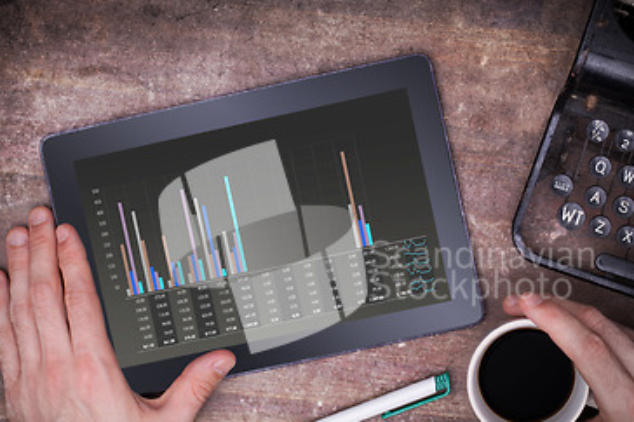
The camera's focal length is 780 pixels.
Q1. How much does the tablet computer located at (272, 220) measure along its longest side?
A1. Approx. 25.1 cm

Q2. Before I go further, how long is the green pen clip located at (439, 394)?
A2. Approx. 4.8 cm

